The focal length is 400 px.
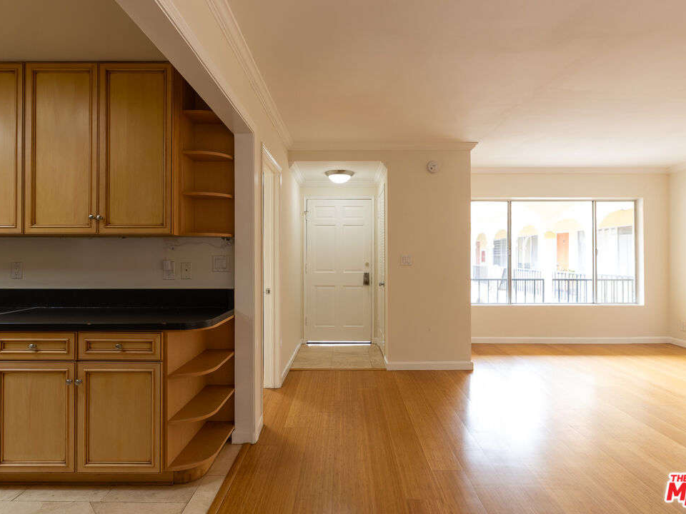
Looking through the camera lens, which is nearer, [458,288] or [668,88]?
[668,88]

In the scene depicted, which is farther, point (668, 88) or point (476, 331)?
point (476, 331)

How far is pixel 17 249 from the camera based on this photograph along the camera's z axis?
266 centimetres

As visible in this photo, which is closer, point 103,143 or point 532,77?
point 103,143

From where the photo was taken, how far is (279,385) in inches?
150

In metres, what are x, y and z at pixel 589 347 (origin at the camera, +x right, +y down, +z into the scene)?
(3.36, 1.23, 5.57)

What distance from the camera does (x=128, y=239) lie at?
2700 mm

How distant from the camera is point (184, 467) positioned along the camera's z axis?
7.00 ft

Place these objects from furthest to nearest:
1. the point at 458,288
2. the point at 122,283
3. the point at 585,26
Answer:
the point at 458,288, the point at 122,283, the point at 585,26

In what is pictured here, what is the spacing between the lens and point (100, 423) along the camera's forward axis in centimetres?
204

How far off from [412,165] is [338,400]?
8.27 feet

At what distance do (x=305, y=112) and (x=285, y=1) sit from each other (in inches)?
58.8

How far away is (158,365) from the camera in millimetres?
2057

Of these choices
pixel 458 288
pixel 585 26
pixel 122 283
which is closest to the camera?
pixel 585 26

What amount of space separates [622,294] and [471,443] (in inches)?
180

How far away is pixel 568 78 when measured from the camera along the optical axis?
9.27 feet

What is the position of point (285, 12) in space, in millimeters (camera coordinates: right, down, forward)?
(-288, -1222, 2018)

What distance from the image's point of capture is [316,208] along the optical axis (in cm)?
559

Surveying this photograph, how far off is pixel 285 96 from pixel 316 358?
9.94ft

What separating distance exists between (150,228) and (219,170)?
2.11 ft

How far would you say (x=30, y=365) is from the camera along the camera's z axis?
6.62 ft

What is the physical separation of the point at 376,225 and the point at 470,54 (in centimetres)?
314

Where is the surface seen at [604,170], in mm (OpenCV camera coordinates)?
(3662, -1214, 5718)
